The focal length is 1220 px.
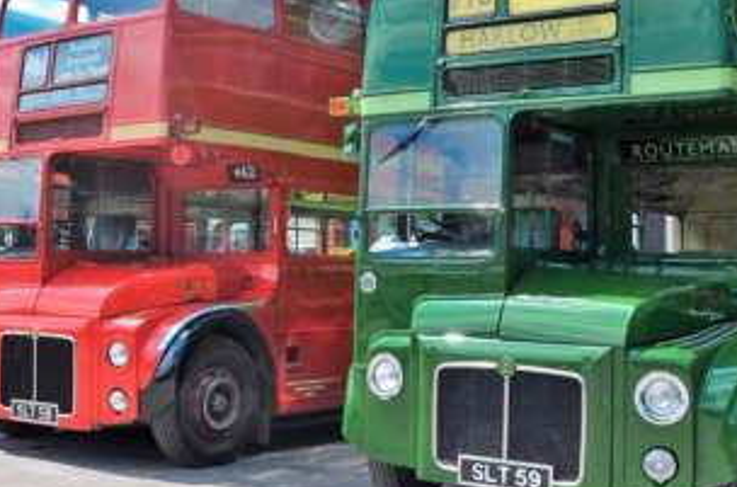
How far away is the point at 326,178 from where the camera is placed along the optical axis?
32.2 ft

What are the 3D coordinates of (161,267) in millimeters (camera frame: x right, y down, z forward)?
(-1507, 179, 8800)

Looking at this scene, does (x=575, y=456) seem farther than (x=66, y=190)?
No

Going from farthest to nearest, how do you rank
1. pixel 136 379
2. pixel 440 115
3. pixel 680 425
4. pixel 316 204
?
1. pixel 316 204
2. pixel 136 379
3. pixel 440 115
4. pixel 680 425

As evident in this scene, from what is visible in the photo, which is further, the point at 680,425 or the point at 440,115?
the point at 440,115

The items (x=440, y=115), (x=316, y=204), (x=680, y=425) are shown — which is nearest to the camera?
(x=680, y=425)

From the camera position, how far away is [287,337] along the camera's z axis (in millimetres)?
9215

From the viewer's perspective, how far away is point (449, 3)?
6.74 meters

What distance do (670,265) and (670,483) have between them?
183cm

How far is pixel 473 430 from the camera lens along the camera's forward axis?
6.02 m

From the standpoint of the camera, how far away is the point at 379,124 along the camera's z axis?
6804mm

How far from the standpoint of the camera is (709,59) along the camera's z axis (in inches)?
236

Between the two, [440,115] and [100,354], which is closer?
[440,115]

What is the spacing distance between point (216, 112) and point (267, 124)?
0.64 m

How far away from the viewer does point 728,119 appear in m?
6.97

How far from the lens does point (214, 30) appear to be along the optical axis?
8.71m

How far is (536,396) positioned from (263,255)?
373 centimetres

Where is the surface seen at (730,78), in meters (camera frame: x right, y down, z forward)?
(1.71, -0.79, 5.96)

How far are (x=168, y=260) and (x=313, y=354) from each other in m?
1.34

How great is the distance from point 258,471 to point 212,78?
9.06ft

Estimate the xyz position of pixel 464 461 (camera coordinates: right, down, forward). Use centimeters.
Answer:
(45, 105, 601)

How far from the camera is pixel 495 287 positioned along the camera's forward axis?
21.0 ft

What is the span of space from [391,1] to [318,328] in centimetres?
337
